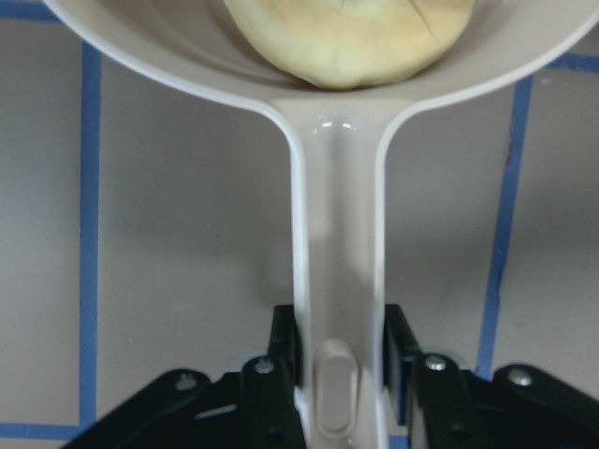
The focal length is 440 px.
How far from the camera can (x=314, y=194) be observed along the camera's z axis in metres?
0.150

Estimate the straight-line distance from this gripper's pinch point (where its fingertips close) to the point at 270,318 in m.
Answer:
0.106

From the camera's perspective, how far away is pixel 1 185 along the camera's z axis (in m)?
0.239

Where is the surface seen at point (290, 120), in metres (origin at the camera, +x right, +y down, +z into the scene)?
(-0.005, -0.034, 0.145)

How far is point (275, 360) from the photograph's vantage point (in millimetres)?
116

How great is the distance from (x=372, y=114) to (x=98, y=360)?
214 mm

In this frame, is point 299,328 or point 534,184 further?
point 534,184

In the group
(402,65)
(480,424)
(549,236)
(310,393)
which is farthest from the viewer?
(549,236)

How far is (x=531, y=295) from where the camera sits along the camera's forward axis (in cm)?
26.7

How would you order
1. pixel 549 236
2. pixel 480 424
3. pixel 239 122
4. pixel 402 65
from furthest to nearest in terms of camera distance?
1. pixel 549 236
2. pixel 239 122
3. pixel 402 65
4. pixel 480 424

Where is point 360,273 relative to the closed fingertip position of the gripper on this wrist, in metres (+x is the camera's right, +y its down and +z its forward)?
(0.007, -0.021, -0.009)

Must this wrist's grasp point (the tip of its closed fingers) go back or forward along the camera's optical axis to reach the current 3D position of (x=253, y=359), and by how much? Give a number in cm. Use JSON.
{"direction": "back", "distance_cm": 4.5}

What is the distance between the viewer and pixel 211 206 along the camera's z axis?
24.7 centimetres

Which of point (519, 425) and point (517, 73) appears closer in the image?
point (519, 425)

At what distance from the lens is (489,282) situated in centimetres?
26.4

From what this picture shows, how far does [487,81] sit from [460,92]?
1.1 centimetres

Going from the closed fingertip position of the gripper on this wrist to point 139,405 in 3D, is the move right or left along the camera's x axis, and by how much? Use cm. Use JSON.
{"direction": "left", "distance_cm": 4.8}

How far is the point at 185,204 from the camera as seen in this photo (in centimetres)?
24.6

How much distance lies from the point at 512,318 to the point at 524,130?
113mm

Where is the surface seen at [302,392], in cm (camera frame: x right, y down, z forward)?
(-0.1, 5.8, 15.0)

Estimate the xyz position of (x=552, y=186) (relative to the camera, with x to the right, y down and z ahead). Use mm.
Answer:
(146, -22, 259)

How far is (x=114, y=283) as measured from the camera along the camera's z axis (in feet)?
0.819

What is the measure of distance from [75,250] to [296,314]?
160 millimetres

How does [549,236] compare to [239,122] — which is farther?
[549,236]

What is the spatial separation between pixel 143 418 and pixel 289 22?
146 millimetres

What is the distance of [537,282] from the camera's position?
0.266 m
